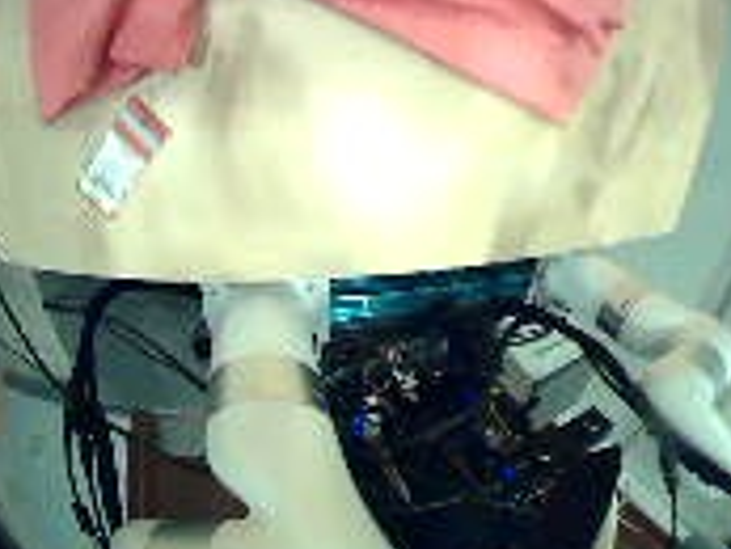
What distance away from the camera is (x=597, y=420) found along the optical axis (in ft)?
0.835

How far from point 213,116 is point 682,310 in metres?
0.543

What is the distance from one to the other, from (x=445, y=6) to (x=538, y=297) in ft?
1.562

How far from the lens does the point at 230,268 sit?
0.289 metres

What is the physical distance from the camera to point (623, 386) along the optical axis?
0.261m

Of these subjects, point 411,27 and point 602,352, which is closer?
point 411,27

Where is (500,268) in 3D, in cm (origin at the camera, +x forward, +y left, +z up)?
(44.8, -19.5, 0.2)

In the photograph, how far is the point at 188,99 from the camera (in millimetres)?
201

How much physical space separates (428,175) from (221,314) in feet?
0.779

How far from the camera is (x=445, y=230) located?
1.065 ft

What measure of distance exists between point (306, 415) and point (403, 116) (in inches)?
9.44

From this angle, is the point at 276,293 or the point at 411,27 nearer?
the point at 411,27

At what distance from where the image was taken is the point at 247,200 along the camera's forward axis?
0.257m

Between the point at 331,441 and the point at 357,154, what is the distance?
218mm

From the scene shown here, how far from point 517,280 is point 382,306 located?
0.725 ft

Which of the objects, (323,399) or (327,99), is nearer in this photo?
(327,99)

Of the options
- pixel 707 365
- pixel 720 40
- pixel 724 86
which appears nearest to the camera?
pixel 707 365

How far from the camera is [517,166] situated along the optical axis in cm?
30.3

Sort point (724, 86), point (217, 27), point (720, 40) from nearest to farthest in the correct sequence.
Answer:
point (217, 27) → point (720, 40) → point (724, 86)

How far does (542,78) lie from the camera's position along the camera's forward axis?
24.1 centimetres

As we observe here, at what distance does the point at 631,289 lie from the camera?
352 mm

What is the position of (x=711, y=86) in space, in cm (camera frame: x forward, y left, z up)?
(31.5, -69.4, 32.8)

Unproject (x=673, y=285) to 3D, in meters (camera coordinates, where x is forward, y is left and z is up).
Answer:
(0.860, -1.105, -0.135)
